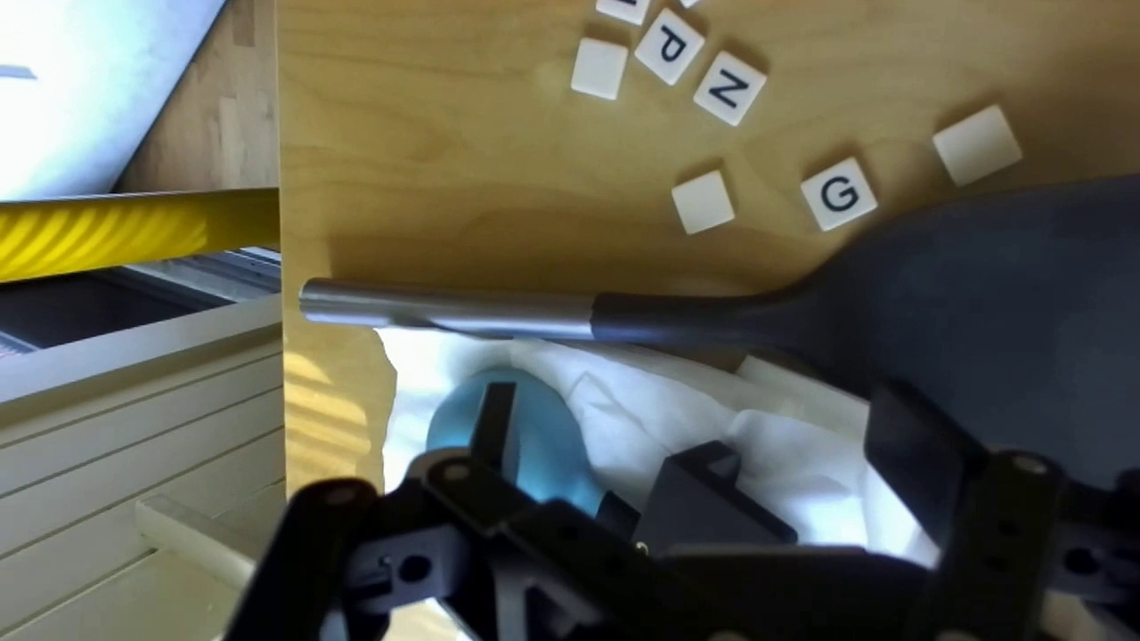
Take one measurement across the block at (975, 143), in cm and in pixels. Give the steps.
Physical span: about 1.9 cm
Opposite edges: (964, 120), (990, 173)
Span in pixels = sqrt((990 - 964)^2 + (173 - 120)^2) = 59 px
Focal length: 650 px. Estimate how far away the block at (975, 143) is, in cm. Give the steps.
Distance from the camera = focal length * physical span / span in pixels = 650 * 1.9 / 59 = 20.9 cm
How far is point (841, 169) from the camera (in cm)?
22.5
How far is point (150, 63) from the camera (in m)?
1.286
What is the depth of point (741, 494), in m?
0.211
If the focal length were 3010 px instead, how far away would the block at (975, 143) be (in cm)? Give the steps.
Distance from the camera = focal length * physical span / span in pixels = 3010 * 1.9 / 59 = 96.9 cm
